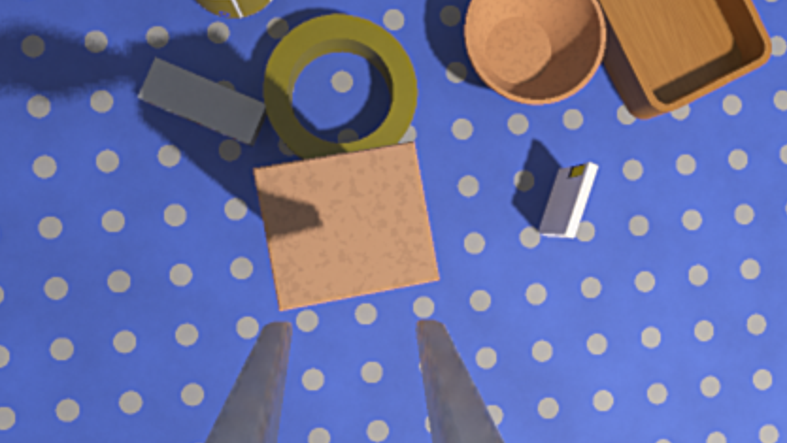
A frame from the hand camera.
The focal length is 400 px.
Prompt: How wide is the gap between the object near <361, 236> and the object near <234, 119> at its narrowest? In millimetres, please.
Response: 53 mm

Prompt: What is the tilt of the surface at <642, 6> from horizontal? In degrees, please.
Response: 0 deg

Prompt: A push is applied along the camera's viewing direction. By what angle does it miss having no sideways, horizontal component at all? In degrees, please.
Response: 7 deg

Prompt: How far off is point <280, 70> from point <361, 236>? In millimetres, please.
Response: 189 mm

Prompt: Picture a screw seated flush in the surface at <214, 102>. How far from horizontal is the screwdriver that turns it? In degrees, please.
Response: 90 deg

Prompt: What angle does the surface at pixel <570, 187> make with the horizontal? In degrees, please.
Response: 89 deg

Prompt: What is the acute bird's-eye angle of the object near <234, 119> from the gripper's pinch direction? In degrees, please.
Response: 23 deg

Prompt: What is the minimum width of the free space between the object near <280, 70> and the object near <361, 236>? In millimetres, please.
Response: 13 mm

